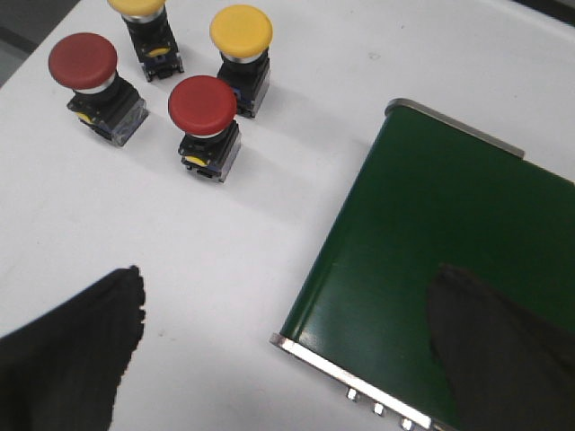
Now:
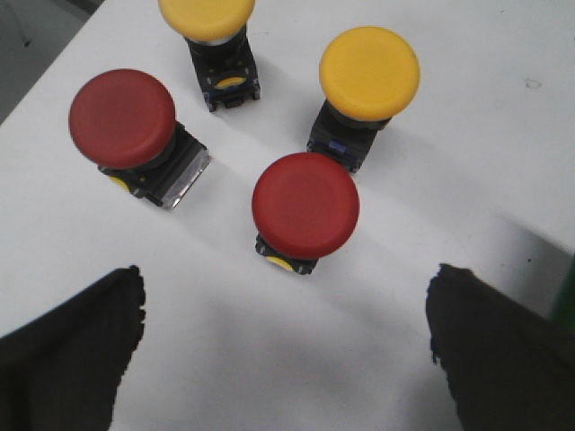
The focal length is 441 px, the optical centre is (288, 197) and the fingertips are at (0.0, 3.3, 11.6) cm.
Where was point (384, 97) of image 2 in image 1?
[250, 42]
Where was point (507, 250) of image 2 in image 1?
[359, 161]
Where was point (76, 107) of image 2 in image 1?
[53, 52]
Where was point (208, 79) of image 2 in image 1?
[142, 49]
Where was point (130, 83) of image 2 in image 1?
[88, 40]
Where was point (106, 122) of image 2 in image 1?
[72, 60]
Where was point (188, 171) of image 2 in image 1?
[131, 114]
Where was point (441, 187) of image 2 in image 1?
[314, 123]
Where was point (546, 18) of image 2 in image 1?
[382, 14]
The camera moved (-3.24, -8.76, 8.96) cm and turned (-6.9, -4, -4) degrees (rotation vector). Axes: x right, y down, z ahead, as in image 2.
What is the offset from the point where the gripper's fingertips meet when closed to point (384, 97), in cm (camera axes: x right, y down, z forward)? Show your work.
Same point in image 1: (250, 42)
Lens distortion: small
Without the rotation = (250, 42) rotated by (6.9, 4, 4) degrees = (293, -21)
Disparity in y = -21 - 97 = -118 px
Pixels from centre = -21 - 197 = -218 px
Depth = (focal length * move down - pixels from centre * move ahead) / disparity = (441 * (-8.76) - (-218) * 8.96) / (-118) = (-3863.16 - (-1953.28)) / (-118) = -1909.88 / (-118) = 16.2 cm
Right of the camera = (x - centre x) * depth / focal length = (384 - 288) * 16.2 / 441 = 3.5 cm
Down from the camera = (y - centre y) * depth / focal length = (97 - 197) * 16.2 / 441 = -3.7 cm
Offset = (right, down, depth) - fingertips = (3.5, -3.7, 16.2) - (0.0, 3.3, 11.6) = (3.5, -7.0, 4.6) cm
Between the fingers? no
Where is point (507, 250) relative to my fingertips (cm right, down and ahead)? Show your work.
Same point in image 1: (359, 161)
Lens distortion: small
Without the rotation = (359, 161) rotated by (6.9, 4, 4) degrees = (397, 112)
Disparity in y = 112 - 250 = -138 px
Pixels from centre = 112 - 197 = -85 px
Depth = (focal length * move down - pixels from centre * move ahead) / disparity = (441 * (-8.76) - (-85) * 8.96) / (-138) = (-3863.16 - (-761.6)) / (-138) = -3101.56 / (-138) = 22.5 cm
Right of the camera ≈ 11.0 cm
Down from the camera ≈ 2.7 cm
Offset = (right, down, depth) - fingertips = (11.0, 2.7, 22.5) - (0.0, 3.3, 11.6) = (11.0, -0.6, 10.9) cm
Between the fingers? no
